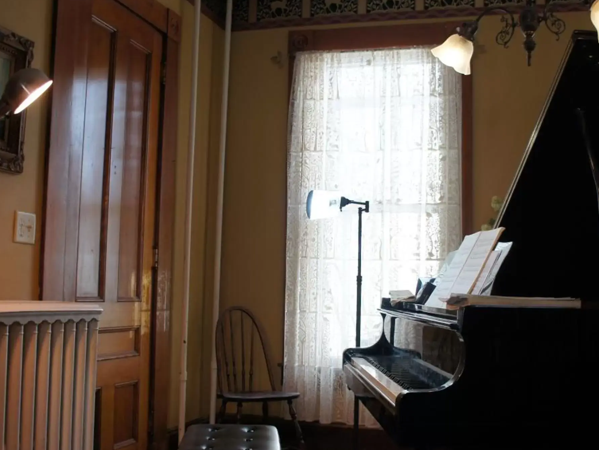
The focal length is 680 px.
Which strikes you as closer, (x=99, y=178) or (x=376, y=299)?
(x=99, y=178)

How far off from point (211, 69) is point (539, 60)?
1996 mm

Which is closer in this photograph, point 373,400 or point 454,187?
point 373,400

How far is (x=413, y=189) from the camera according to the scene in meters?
3.97

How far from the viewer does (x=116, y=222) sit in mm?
3294

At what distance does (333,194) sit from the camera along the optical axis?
357 cm

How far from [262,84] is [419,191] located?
1.23 metres

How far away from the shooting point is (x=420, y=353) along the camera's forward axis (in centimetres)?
259

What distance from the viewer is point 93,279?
10.2 ft

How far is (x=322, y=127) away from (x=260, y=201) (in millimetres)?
597

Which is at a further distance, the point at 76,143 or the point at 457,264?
the point at 76,143

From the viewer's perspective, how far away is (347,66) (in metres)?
4.17

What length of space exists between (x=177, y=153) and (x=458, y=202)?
1.64 m

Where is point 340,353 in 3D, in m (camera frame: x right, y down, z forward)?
(0.25, 0.76, 3.95)

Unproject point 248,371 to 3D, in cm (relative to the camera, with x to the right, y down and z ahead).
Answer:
(-31, 90, 411)

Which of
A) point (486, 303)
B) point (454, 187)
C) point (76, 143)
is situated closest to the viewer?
point (486, 303)

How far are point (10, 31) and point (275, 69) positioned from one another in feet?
6.44

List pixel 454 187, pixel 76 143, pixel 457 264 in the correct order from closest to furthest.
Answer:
pixel 457 264
pixel 76 143
pixel 454 187

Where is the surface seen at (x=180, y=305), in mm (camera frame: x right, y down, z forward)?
(-667, 454, 3805)

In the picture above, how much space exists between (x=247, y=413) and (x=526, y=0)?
277 centimetres

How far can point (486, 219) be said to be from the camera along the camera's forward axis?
13.0 ft

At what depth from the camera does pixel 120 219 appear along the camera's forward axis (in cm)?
333

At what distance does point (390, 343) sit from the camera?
298cm
